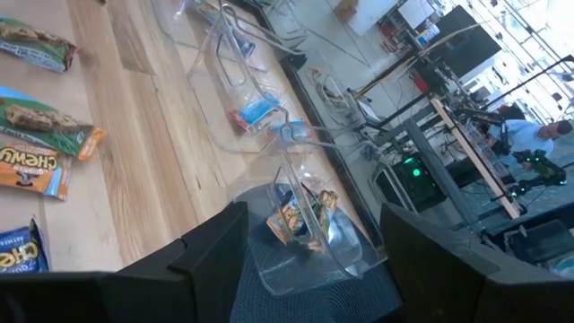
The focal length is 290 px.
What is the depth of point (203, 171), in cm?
34.2
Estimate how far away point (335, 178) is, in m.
0.553
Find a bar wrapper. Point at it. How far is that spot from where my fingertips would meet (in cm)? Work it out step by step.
Where the fingertips would meet: at (316, 213), depth ≈ 10.9 cm
Bar wrapper: at (32, 121), depth ≈ 22.6 cm
Ahead = object depth − fingertip depth = 22.6 − 10.9 = 11.7 cm
Right of the fingertips ≈ -21.1 cm
Down from the fingertips ≈ -5.2 cm
Straight-line distance = √(ahead² + right² + down²) = √(11.7² + (-21.1)² + (-5.2)²) = 24.7 cm
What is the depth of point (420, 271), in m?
0.079
